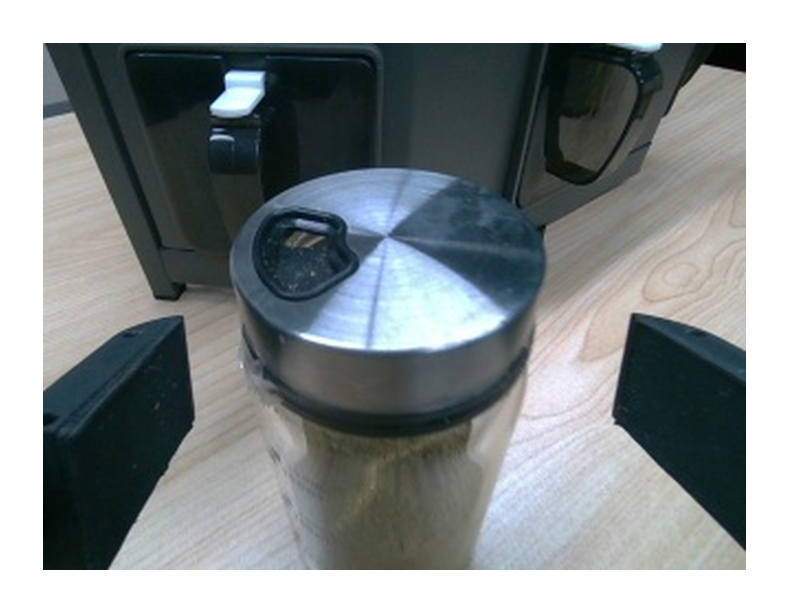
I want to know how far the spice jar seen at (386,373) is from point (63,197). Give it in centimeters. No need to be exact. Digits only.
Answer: 34
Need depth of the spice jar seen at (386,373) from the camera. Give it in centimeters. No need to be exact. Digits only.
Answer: 8
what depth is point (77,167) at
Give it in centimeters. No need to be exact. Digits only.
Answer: 35
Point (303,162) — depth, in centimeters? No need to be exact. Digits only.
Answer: 18
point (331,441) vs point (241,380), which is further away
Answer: point (241,380)
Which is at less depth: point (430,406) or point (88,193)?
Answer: point (430,406)
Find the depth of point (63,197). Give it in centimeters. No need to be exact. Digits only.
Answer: 31
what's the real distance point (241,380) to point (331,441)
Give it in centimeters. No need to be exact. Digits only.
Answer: 12
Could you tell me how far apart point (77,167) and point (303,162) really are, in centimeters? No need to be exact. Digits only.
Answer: 28
